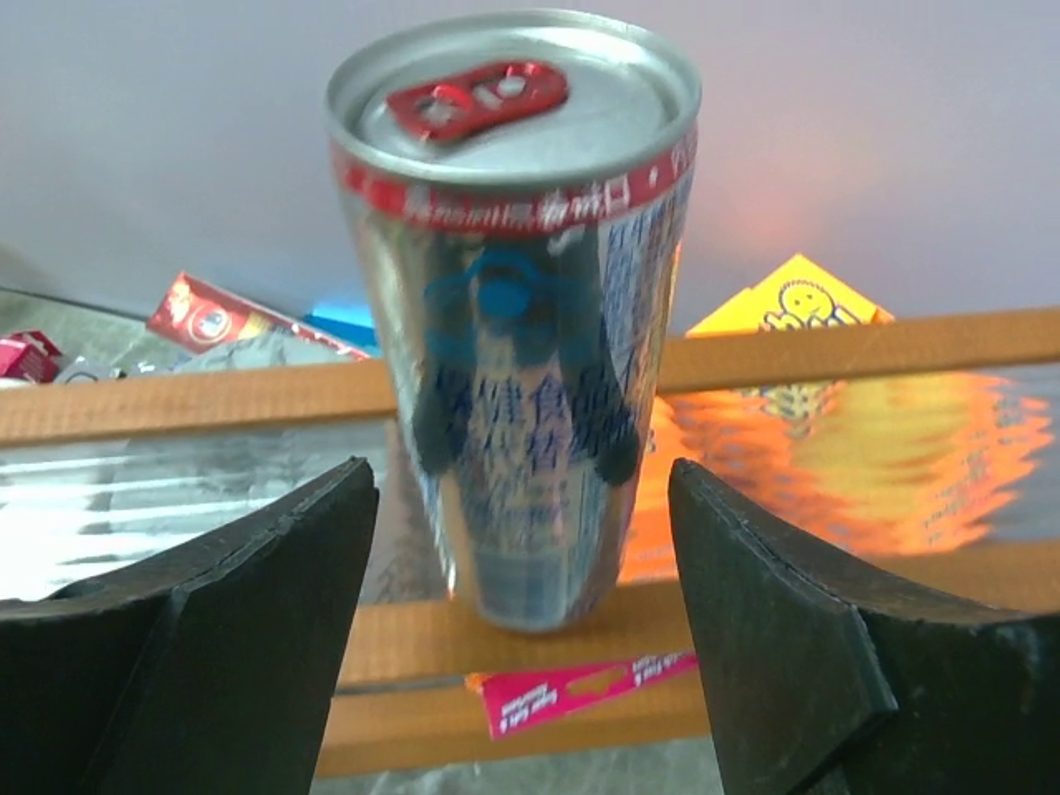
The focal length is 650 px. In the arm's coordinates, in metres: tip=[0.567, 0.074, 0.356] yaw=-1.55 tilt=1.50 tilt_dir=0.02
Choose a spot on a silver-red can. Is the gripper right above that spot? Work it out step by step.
Silver-red can: at (514, 149)
Going straight down, the gripper lands at: (519, 475)
Error right in the picture ≈ 0.002 m
Error up in the picture ≈ -0.002 m
Picture right, in the arm's axes = (cos(yaw), sin(yaw)) = (cos(-1.55), sin(-1.55)) = (0.021, -1.000)
Picture up, in the arm's axes = (-sin(yaw), cos(yaw)) = (1.000, 0.021)
Move = error right × picture right + error up × picture up = 0.002 × (0.021, -1.000) + (-0.002) × (1.000, 0.021) = (-0.002, -0.002) m
Goal = tip + move = (0.567, 0.074) + (-0.002, -0.002) = (0.565, 0.072) m
Distance to move = √((-0.002)² + (-0.002)²) = 0.003 m
Lined up (within 0.02 m)? 0.003 < 0.02, so yes
